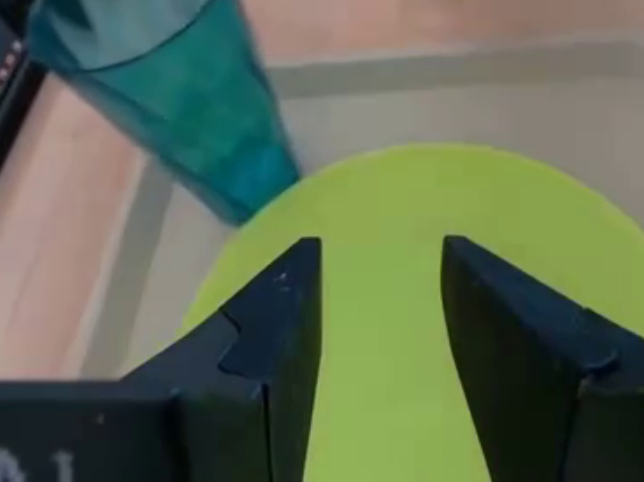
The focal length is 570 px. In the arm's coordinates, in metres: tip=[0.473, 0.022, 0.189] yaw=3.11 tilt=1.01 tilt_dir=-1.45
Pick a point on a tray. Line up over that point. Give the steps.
Tray: at (604, 106)
Spot straight below the gripper: (455, 454)
Error right in the picture: about 0.108 m
Error up in the picture: about 0.175 m
Picture right, in the arm's axes = (cos(yaw), sin(yaw)) = (cos(3.11), sin(3.11)) = (-1.000, 0.032)
Picture up, in the arm's axes = (-sin(yaw), cos(yaw)) = (-0.032, -1.000)
Move = error right * picture right + error up * picture up = 0.108 * (-1.000, 0.032) + 0.175 * (-0.032, -1.000) = (-0.114, -0.172) m
Target = tip + move = (0.473, 0.022) + (-0.114, -0.172) = (0.359, -0.150) m
Length of the move = sqrt((-0.114)^2 + (-0.172)^2) = 0.206 m
Lined up before the move (within 0.02 m)? 0.206 >= 0.02, so no
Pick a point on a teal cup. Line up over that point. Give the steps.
Teal cup: at (137, 27)
Spot straight below the gripper: (455, 454)
Error right in the picture: about -0.124 m
Error up in the picture: about 0.174 m
Picture right, in the arm's axes = (cos(yaw), sin(yaw)) = (cos(3.11), sin(3.11)) = (-1.000, 0.032)
Picture up, in the arm's axes = (-sin(yaw), cos(yaw)) = (-0.032, -1.000)
Move = error right * picture right + error up * picture up = -0.124 * (-1.000, 0.032) + 0.174 * (-0.032, -1.000) = (0.118, -0.178) m
Target = tip + move = (0.473, 0.022) + (0.118, -0.178) = (0.591, -0.156) m
Length of the move = sqrt(0.118^2 + (-0.178)^2) = 0.214 m
Lined up before the move (within 0.02 m)? 0.214 >= 0.02, so no
